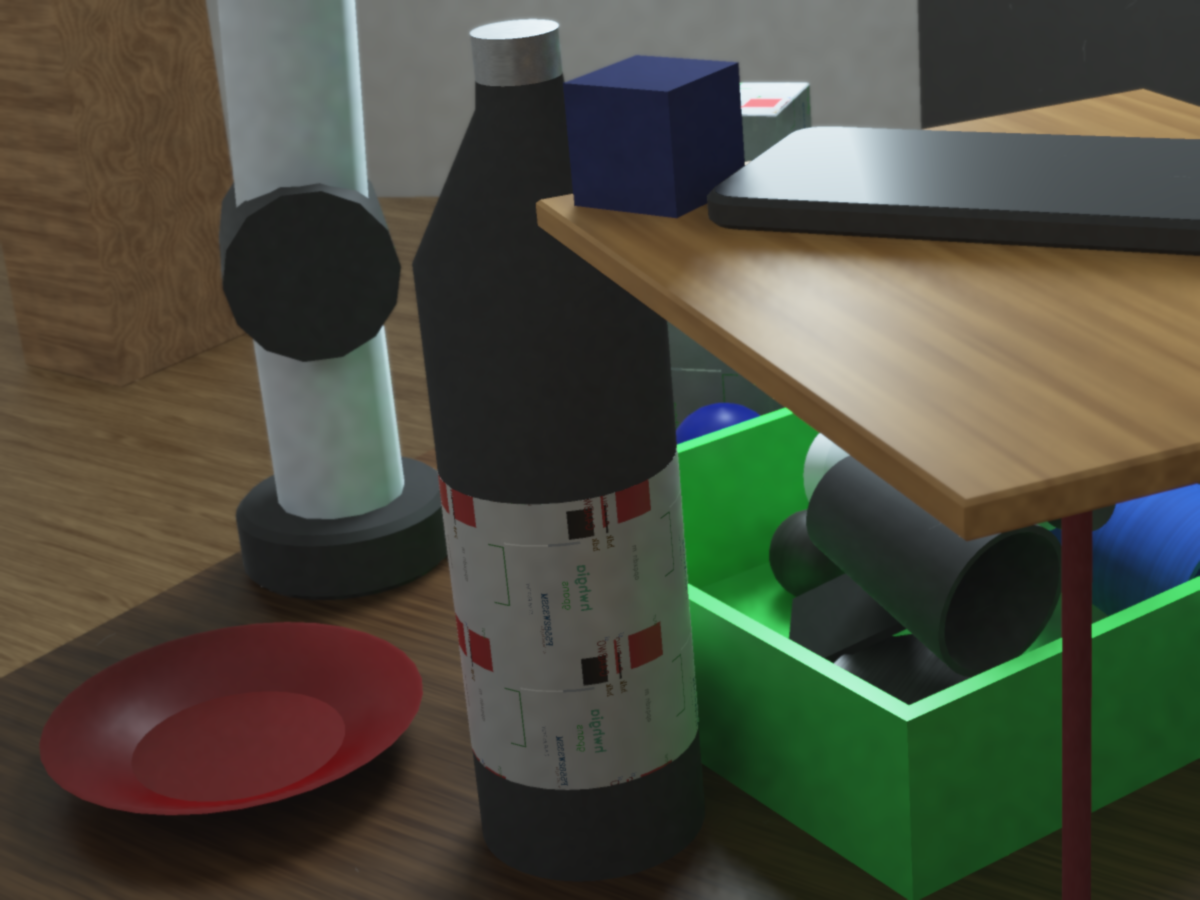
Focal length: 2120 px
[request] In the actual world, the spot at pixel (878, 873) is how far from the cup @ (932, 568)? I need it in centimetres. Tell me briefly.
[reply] approx 11.5 cm
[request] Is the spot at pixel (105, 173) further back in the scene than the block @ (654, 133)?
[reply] Yes
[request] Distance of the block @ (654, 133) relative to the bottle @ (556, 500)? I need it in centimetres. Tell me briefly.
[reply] Just about 23.1 cm.
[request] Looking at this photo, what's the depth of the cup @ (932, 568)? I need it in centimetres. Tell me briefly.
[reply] Roughly 79.8 cm from the viewpoint.
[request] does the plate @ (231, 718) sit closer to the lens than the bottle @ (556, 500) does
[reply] No
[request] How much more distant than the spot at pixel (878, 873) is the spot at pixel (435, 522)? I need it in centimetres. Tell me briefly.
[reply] Roughly 26.9 cm farther from the camera.
